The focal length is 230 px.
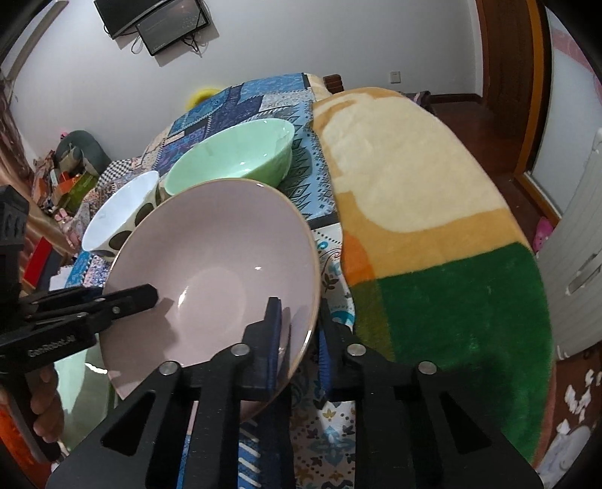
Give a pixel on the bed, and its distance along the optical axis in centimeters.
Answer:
[432,225], 13.0 centimeters

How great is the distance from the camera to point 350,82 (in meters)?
1.217

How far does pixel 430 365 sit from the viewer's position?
0.063 m

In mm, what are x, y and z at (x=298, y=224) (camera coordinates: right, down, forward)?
(2, -13, 120)

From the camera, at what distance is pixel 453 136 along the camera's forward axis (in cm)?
15.7

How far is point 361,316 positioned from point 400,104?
0.741 feet

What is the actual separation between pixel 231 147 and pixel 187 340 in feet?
0.734

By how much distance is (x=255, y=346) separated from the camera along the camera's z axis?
0.263 feet

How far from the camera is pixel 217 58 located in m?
0.974

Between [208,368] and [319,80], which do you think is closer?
[208,368]

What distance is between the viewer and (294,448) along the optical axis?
0.289ft

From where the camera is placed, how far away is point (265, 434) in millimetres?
96

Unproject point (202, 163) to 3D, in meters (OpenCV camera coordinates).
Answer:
(-0.113, -0.107, 0.255)

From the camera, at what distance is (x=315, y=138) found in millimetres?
238

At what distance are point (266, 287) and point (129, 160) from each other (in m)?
1.081

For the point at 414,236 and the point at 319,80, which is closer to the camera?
the point at 414,236

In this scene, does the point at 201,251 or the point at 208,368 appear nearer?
the point at 208,368

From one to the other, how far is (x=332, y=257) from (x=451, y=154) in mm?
135
